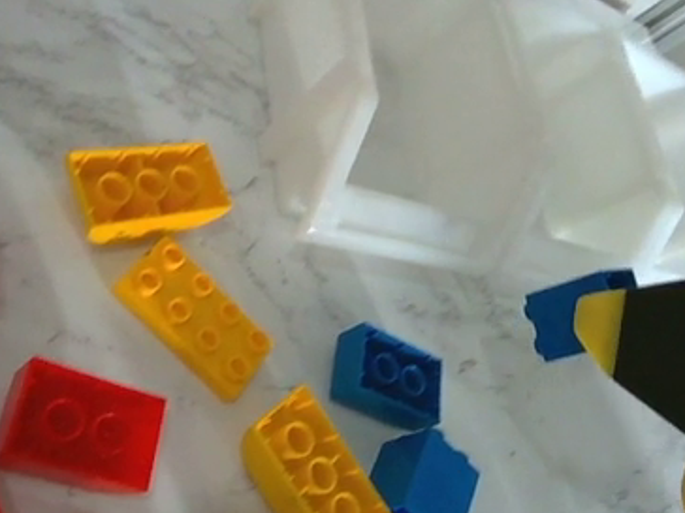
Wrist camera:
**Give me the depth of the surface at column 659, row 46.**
33.0 inches

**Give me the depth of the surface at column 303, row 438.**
11.2 inches

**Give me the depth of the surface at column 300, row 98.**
13.0 inches

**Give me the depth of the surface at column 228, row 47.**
14.7 inches

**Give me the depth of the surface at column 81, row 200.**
10.3 inches

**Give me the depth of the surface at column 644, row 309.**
10.8 inches

